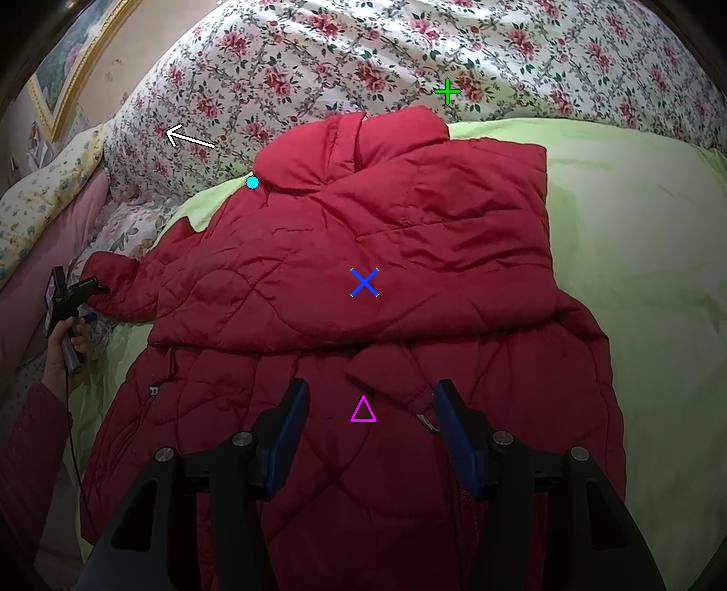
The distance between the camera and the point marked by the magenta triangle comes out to 6.6 in.
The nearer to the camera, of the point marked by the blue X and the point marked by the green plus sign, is the point marked by the blue X.
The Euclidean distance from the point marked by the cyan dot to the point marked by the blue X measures 11.6 in.
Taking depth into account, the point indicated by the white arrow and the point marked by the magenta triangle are 24.7 in apart.
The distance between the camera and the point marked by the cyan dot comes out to 14.4 in.
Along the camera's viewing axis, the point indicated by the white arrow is 14.8 in out.
